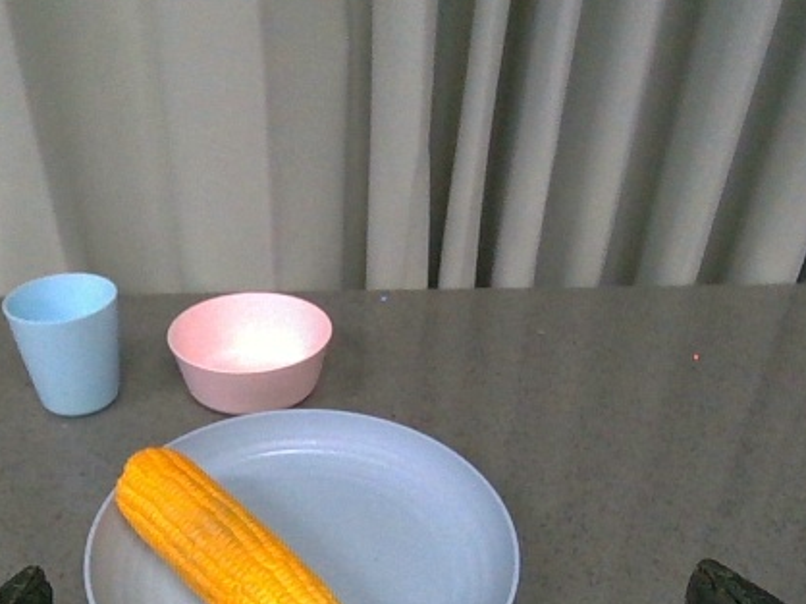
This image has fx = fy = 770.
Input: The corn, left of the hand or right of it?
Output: left
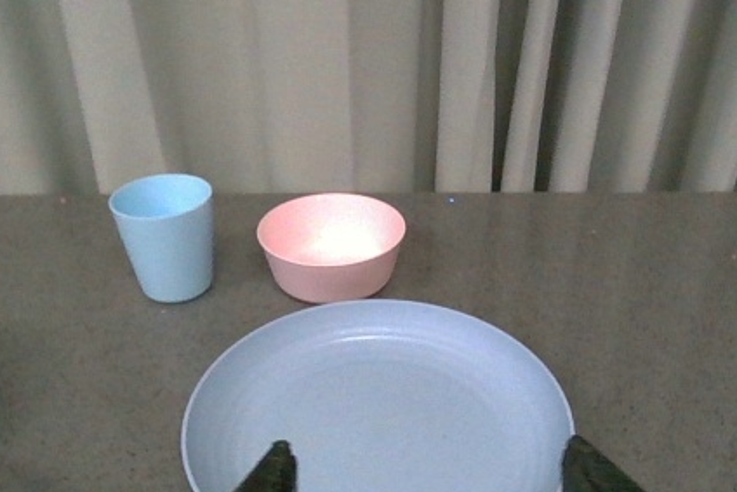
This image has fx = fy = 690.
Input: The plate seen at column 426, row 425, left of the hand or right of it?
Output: right
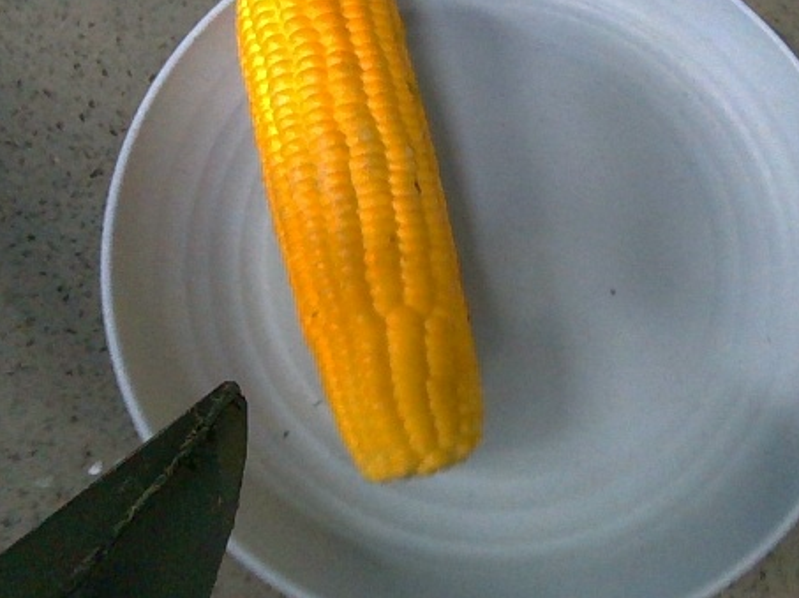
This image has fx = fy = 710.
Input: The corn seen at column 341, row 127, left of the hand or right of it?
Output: left
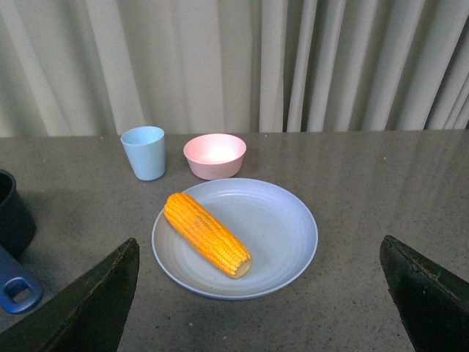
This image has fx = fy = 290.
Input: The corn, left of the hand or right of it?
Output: left
